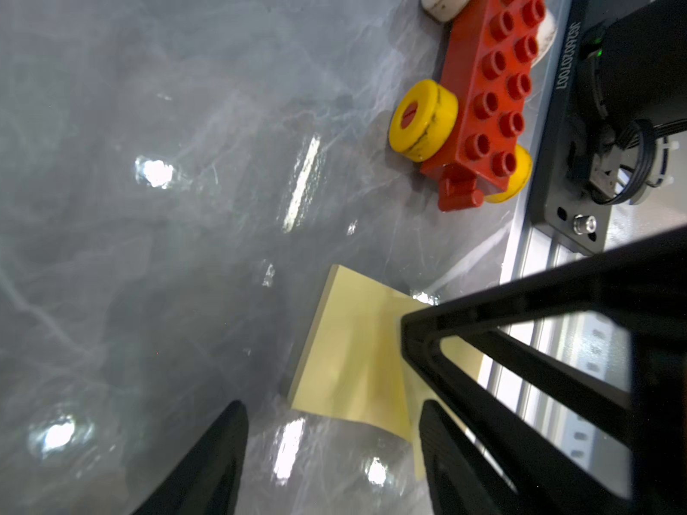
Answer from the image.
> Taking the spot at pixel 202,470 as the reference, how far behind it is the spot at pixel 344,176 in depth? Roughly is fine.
about 57 mm
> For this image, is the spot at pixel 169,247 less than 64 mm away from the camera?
nope
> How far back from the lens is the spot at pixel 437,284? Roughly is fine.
about 144 mm
